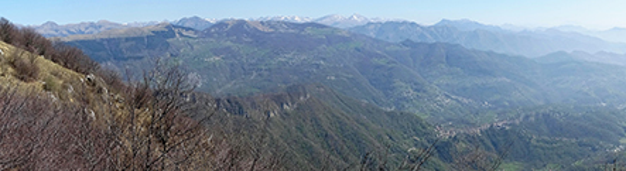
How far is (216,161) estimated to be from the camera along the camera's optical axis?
14143mm

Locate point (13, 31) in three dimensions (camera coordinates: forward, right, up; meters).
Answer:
(62.92, -47.94, 8.69)

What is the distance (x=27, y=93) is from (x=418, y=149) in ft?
106

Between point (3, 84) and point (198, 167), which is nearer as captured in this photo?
point (198, 167)

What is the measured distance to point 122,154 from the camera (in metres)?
14.1

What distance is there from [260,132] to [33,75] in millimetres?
36366

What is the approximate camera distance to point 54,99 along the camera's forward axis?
33.2 m

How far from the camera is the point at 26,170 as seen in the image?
39.6 feet

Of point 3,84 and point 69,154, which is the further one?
point 3,84

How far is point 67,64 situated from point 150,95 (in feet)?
168

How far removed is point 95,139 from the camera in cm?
1719

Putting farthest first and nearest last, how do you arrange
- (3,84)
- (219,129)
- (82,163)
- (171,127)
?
(3,84), (219,129), (82,163), (171,127)

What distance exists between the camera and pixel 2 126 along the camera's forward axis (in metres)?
13.1

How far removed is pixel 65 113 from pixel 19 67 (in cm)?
1962

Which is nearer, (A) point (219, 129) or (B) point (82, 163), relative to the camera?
(B) point (82, 163)

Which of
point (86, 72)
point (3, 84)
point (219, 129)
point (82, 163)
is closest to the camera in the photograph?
point (82, 163)

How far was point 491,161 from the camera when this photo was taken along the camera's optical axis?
10.7 metres

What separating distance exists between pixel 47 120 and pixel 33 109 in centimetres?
578

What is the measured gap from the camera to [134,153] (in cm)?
1221

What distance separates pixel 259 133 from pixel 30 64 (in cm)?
3862

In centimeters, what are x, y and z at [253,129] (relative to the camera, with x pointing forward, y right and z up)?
(1782, -260, -184)

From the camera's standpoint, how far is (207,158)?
1638 centimetres

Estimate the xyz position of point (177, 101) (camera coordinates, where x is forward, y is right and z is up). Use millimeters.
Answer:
(11832, -3909, -444)
